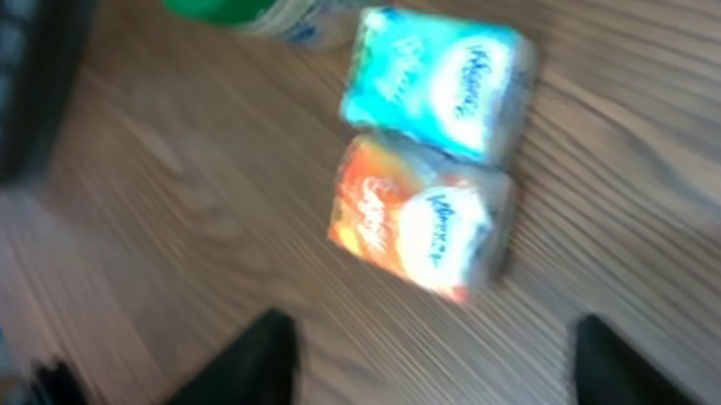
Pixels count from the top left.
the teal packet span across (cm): 4.9
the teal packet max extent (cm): 7.5
